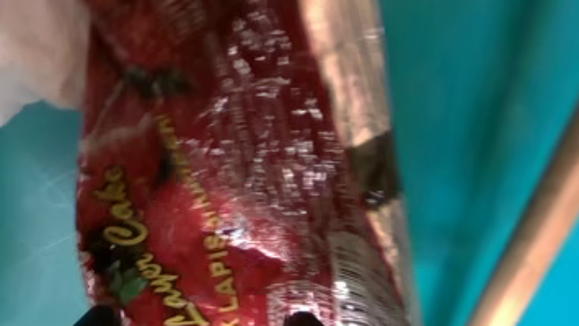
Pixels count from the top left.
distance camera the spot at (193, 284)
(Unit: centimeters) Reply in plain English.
From the lens, the spot at (193, 284) is about 9.3 centimeters away.

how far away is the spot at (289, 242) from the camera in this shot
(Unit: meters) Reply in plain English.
In this image, the depth of the spot at (289, 242) is roughly 0.093 meters.

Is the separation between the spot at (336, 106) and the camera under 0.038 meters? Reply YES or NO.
NO.

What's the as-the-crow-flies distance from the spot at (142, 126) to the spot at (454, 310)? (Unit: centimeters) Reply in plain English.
Taking depth into account, the spot at (142, 126) and the spot at (454, 310) are 8.9 centimeters apart.

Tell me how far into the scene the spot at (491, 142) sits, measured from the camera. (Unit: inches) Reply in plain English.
From the lens, the spot at (491, 142) is about 4.4 inches away.

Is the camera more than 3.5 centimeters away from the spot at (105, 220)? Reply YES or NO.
YES.

